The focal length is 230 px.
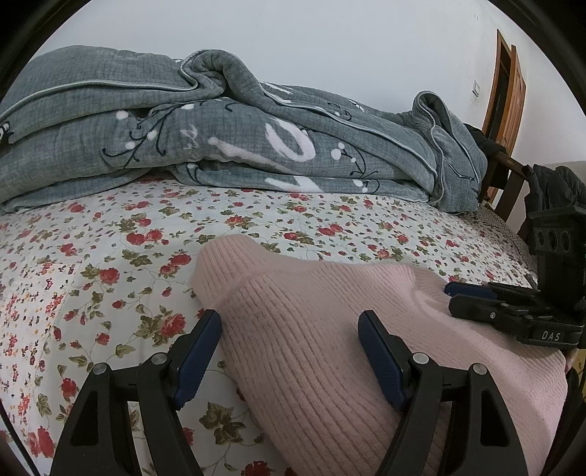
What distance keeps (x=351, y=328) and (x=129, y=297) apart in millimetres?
161

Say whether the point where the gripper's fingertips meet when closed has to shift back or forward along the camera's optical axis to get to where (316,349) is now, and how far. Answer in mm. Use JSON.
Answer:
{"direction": "back", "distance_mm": 33}

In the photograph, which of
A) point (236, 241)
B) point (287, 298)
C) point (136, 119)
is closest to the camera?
point (287, 298)

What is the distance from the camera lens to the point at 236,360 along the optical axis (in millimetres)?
106

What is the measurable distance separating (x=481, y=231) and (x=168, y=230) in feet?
2.647

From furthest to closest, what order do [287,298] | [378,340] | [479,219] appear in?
[479,219] > [287,298] > [378,340]

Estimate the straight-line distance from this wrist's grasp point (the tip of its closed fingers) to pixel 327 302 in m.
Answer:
0.024

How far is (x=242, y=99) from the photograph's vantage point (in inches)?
12.14

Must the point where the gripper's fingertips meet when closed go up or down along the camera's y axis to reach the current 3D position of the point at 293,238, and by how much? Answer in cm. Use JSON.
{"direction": "up", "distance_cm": 5.4}

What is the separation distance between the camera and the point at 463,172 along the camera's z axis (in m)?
0.488

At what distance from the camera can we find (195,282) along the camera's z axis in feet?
0.495

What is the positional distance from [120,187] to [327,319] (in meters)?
0.360

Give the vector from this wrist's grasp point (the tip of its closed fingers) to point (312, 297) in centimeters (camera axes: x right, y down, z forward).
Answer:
(1.4, -0.9, 0.2)

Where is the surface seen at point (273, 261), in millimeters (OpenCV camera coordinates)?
(-11, 5, 152)

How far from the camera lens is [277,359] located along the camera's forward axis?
0.094 meters

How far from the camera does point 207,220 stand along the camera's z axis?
0.255 m

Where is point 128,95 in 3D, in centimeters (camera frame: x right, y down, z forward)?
(-22.9, -22.6, 19.6)

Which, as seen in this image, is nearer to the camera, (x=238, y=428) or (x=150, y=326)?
(x=238, y=428)

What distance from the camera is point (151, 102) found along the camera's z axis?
0.226 metres

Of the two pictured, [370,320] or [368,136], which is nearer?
[370,320]

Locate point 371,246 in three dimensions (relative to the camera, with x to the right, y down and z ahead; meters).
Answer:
(0.110, -0.011, 0.287)

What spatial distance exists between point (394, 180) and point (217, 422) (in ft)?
1.821

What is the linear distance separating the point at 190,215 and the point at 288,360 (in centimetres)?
22.5

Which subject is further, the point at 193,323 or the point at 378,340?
the point at 193,323

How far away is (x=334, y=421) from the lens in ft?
0.230

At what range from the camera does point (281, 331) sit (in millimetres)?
104

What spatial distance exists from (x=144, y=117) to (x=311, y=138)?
0.274 m
